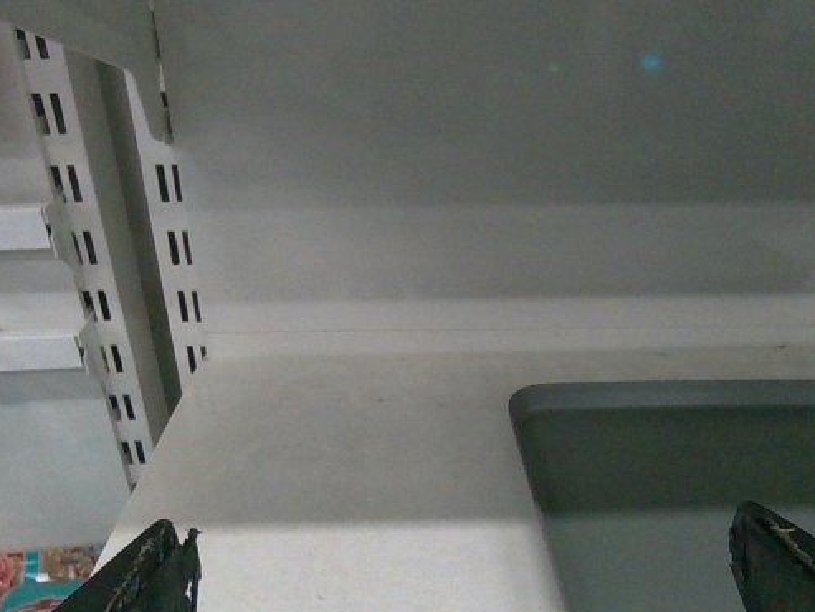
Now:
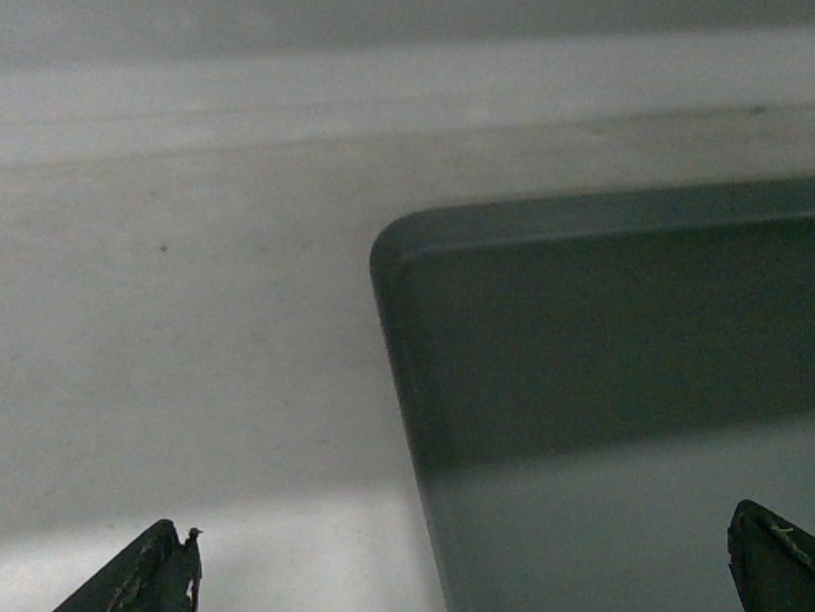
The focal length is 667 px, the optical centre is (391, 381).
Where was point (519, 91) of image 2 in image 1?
[607, 326]
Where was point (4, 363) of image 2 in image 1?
[292, 446]
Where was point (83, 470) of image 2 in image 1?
[340, 497]
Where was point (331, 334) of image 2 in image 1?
[482, 447]
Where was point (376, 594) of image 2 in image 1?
[508, 566]
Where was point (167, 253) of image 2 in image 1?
[383, 402]
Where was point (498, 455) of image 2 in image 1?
[584, 508]
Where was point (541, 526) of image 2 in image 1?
[609, 542]
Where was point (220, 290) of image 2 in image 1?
[415, 422]
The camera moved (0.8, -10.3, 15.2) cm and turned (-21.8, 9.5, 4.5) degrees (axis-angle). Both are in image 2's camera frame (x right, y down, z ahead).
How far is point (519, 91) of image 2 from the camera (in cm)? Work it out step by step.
Same point in image 1: (607, 326)
Lens distortion: small
Without the rotation = (607, 326) rotated by (21.8, -9.5, -4.5) degrees = (491, 42)
Shift in y = 42 - 91 = -49 px
Pixels from centre = 42 - 381 = -339 px
Depth = (focal length * move down - pixels from centre * move ahead) / shift = (667 * (-10.3) - (-339) * 15.2) / (-49) = (-6870.1 - (-5152.8)) / (-49) = -1717.3 / (-49) = 35.0 cm
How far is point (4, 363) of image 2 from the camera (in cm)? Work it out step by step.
Same point in image 1: (292, 446)
Lens distortion: small
Without the rotation = (292, 446) rotated by (21.8, -9.5, -4.5) degrees = (164, 197)
Shift in y = 197 - 363 = -166 px
Pixels from centre = 197 - 381 = -184 px
Depth = (focal length * move down - pixels from centre * move ahead) / shift = (667 * (-10.3) - (-184) * 15.2) / (-166) = (-6870.1 - (-2796.8)) / (-166) = -4073.3 / (-166) = 24.5 cm
